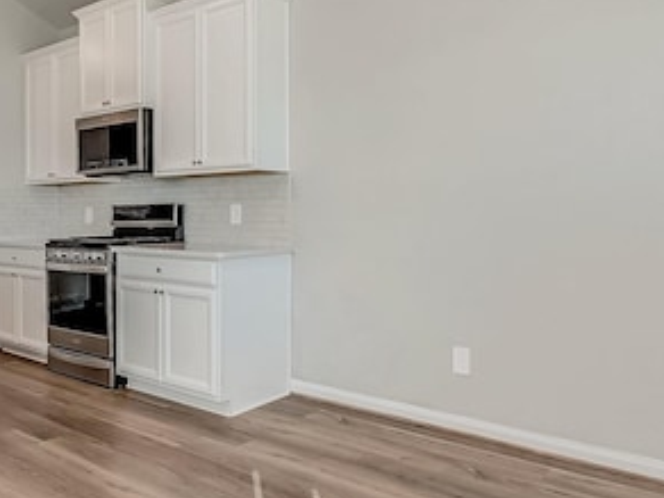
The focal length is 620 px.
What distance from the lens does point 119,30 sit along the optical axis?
4.05 meters

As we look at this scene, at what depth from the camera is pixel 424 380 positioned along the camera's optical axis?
342 cm

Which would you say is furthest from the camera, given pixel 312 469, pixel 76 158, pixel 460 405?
pixel 76 158

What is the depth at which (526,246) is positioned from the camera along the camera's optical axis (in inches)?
122

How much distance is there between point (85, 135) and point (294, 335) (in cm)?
210

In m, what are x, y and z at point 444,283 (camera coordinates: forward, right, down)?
(3.33, 0.56, 0.17)

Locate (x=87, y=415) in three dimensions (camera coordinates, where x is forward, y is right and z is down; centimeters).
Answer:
(333, -136, 91)

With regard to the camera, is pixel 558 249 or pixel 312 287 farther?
pixel 312 287

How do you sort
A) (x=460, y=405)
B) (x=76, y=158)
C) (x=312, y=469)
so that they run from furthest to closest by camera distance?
(x=76, y=158), (x=460, y=405), (x=312, y=469)

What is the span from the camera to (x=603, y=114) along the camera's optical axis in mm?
2883

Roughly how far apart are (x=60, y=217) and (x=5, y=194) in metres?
0.48

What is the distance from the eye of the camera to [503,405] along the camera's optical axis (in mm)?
3188

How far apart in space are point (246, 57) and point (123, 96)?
1.04m

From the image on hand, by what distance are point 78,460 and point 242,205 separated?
1.91 m

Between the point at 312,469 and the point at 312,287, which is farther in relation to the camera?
the point at 312,287

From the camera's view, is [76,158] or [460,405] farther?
[76,158]

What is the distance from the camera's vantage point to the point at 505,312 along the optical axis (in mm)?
3161

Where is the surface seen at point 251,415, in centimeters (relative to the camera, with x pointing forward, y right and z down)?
(350, -47, 92)

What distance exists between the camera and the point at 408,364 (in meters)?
3.46

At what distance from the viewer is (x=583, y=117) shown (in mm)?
2929

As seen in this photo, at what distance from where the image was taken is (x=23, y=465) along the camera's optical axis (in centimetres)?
263

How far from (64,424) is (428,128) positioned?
246 cm

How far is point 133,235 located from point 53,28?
216 centimetres
